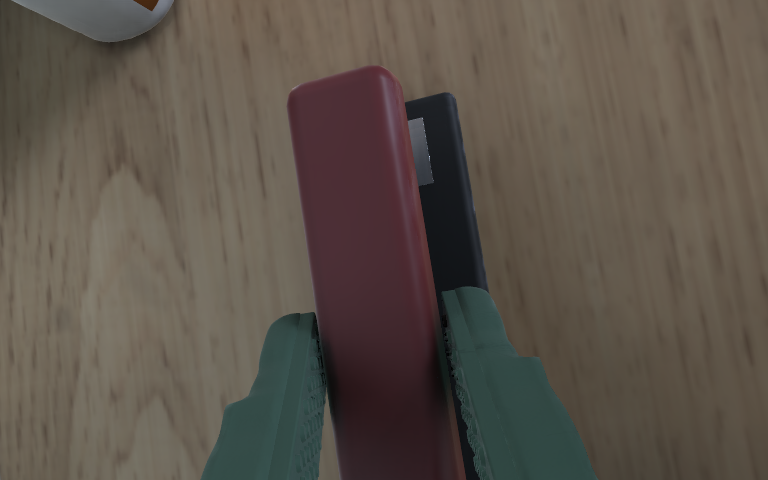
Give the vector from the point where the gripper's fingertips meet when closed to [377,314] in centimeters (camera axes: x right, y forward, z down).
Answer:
(-0.1, -2.0, -0.6)

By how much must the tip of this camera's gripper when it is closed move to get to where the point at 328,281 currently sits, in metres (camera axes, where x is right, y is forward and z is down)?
(-0.012, -0.016, -0.013)

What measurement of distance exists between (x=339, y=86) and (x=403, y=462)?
8.0 cm

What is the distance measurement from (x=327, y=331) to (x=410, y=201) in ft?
0.108

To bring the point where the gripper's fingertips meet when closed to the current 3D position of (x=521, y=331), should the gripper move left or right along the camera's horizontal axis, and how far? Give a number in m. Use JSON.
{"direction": "right", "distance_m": 0.042}

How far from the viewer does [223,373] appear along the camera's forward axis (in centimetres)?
24.7

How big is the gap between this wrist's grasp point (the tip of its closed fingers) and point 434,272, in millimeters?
26

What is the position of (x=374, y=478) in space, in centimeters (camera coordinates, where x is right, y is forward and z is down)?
(-0.2, 14.5, 4.9)

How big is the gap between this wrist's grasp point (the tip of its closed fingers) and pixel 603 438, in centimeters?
8.4

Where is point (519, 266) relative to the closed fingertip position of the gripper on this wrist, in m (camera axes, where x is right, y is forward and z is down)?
(0.042, 0.051, -0.014)

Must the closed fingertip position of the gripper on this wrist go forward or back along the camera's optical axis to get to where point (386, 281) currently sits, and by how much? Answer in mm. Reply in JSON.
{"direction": "back", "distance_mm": 20}

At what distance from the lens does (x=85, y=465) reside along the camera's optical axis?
0.263m

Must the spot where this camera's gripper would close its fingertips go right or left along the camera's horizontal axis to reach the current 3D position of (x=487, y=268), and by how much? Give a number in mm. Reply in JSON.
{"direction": "right", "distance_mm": 33}

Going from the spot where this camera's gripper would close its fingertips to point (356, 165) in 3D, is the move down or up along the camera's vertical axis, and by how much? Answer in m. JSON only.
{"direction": "up", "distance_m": 0.038}

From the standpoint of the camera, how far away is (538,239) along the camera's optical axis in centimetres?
21.7

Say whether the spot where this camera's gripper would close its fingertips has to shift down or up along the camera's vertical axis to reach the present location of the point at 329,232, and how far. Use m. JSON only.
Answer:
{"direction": "up", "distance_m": 0.024}

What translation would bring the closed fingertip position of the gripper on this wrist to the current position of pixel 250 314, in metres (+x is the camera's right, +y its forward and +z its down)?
(-0.046, 0.079, 0.004)

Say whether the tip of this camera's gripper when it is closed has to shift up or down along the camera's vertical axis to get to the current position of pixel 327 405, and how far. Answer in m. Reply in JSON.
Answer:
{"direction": "down", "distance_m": 0.033}

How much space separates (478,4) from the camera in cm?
22.8

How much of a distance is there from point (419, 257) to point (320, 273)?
0.071 feet
